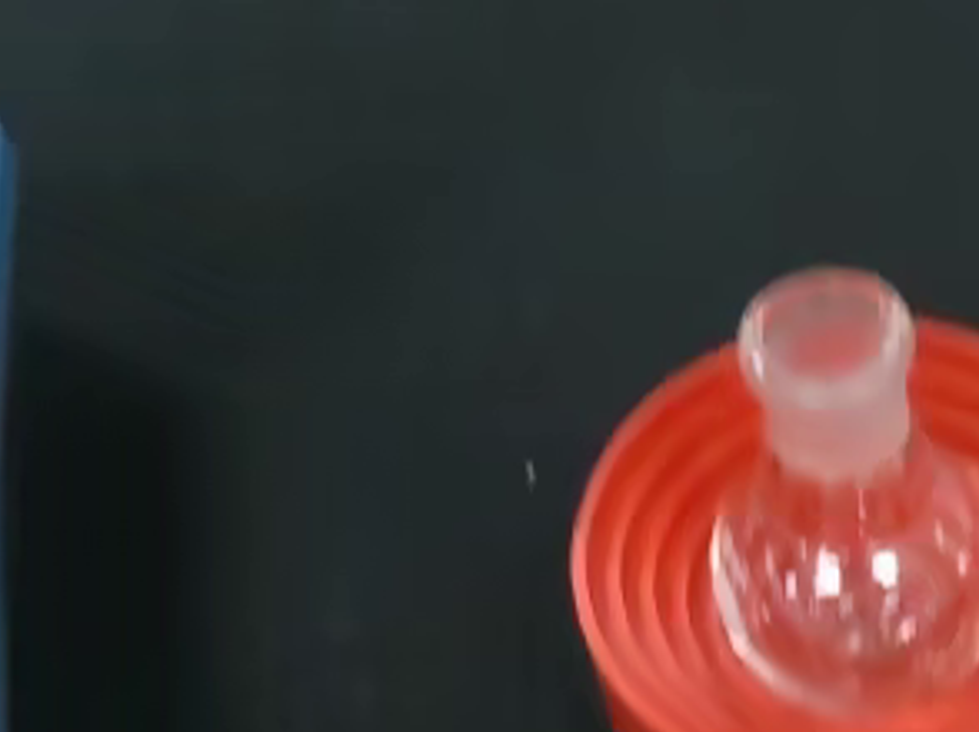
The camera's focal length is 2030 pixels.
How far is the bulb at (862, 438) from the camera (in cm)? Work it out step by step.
Physical size ≈ 7.2 cm
Edge pixels: (862, 274), (862, 710)
Size in the image = 710 - 274 = 436 px
Distance = focal length · physical size / size in the image = 2030 · 7.2 / 436 = 33.5 cm
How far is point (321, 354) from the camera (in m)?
0.45
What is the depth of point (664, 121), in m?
0.49
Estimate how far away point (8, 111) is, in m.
0.52
